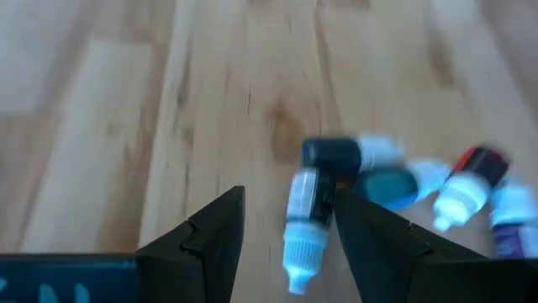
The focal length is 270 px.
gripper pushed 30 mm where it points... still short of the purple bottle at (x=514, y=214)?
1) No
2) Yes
1)
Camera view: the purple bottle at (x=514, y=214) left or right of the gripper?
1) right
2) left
1)
